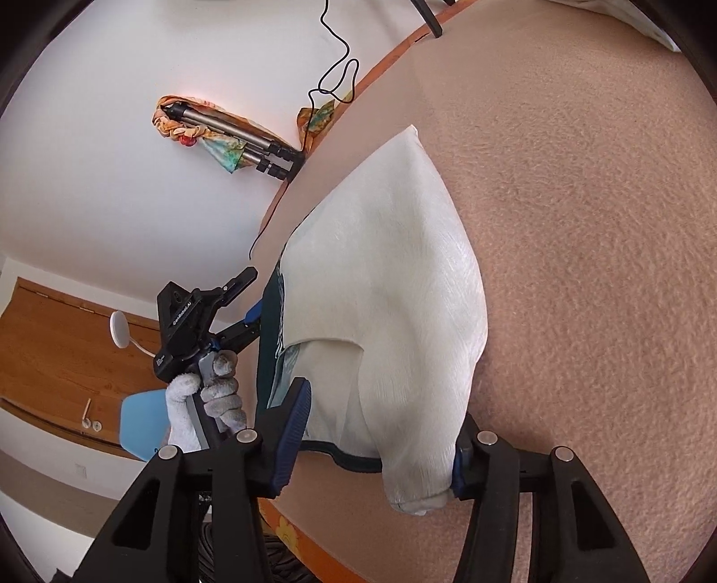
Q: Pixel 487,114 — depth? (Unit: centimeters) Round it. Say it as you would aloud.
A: thirteen centimetres
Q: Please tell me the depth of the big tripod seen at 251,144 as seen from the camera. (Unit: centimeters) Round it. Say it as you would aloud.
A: forty-two centimetres
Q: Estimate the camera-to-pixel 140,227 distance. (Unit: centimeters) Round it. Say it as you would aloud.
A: seventy-two centimetres
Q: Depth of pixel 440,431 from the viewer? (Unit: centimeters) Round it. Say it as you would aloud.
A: eight centimetres
